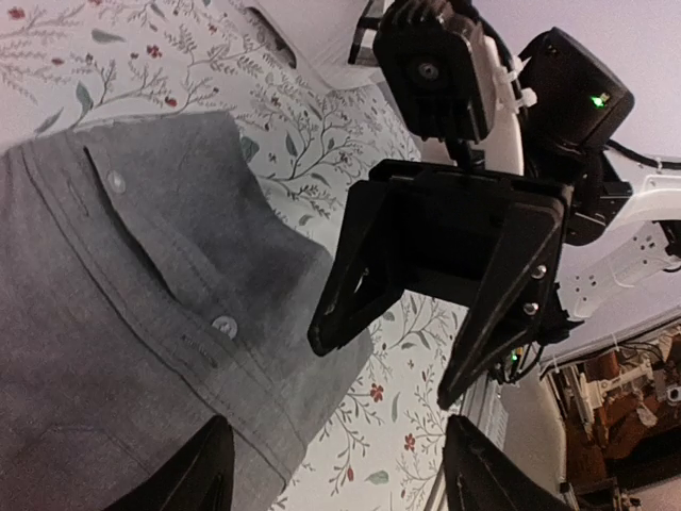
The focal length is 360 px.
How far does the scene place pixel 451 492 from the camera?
0.272 feet

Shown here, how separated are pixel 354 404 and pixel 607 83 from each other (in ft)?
0.91

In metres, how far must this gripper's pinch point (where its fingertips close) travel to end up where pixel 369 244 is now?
0.08

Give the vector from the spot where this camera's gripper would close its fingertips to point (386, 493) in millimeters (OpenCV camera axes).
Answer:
(39, 143, 152)

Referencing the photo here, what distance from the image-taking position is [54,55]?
0.17m

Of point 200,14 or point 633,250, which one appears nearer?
point 200,14

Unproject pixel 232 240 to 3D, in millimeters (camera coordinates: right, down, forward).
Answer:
(-64, -7, 213)

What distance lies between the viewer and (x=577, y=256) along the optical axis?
643 millimetres

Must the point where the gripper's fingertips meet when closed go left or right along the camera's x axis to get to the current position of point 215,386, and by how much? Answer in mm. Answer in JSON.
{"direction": "left", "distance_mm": 56}

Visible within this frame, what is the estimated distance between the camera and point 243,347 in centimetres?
17.0

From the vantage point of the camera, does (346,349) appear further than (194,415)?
Yes

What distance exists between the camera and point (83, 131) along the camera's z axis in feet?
0.51

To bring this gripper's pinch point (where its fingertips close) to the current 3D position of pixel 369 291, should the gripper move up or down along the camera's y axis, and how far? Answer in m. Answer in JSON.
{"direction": "up", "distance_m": 0.034}

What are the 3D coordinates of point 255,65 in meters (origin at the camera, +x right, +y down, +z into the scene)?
(-0.091, -0.206, 0.362)

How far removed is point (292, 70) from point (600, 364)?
57.69 inches

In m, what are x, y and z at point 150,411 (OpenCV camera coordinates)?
(-0.076, 0.065, 0.125)

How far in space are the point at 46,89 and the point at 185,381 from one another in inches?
8.00

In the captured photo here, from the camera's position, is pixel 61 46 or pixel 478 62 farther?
pixel 61 46

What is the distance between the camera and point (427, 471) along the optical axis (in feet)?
0.97

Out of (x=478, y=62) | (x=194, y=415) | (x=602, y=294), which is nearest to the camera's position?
(x=478, y=62)

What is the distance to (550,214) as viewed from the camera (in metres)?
0.12

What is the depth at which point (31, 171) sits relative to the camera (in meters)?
0.12

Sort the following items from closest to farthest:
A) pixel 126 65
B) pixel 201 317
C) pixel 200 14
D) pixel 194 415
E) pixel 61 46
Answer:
pixel 194 415, pixel 201 317, pixel 61 46, pixel 126 65, pixel 200 14

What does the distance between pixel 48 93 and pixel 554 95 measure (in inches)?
12.19

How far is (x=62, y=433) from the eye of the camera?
0.10m

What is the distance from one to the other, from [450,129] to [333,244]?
20.9cm

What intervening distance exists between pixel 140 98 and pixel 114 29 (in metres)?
0.08
